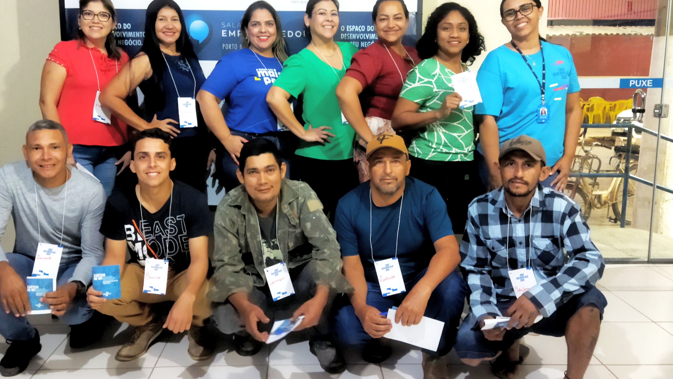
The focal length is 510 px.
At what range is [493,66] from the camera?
2648mm

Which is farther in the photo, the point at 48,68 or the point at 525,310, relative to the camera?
the point at 48,68

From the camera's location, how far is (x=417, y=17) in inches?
129

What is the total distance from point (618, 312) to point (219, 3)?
121 inches

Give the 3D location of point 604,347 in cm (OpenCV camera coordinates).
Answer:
(136, 80, 265)

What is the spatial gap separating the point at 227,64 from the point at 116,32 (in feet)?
3.03

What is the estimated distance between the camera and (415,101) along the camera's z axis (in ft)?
8.44

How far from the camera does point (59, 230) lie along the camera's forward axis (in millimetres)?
2448

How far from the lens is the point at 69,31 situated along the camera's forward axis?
10.3 ft

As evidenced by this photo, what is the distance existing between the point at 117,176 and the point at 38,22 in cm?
131

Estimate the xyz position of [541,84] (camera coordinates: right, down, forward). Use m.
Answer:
(1.06, -0.54, 2.64)

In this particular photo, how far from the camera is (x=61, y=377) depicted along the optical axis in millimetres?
2283

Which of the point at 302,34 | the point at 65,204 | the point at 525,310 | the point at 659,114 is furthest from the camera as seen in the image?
the point at 659,114

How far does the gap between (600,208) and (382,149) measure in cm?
286

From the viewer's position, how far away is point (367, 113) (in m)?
2.73

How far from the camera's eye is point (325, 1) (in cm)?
272

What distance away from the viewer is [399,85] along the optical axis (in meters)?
2.69

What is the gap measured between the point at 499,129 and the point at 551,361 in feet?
3.84

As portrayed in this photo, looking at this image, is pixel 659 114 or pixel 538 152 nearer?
pixel 538 152

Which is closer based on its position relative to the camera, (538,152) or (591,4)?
(538,152)

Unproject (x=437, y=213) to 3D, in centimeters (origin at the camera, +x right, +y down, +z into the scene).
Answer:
(46, 11, 233)

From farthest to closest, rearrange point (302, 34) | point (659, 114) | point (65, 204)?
point (659, 114), point (302, 34), point (65, 204)

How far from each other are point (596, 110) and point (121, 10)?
11.5 ft
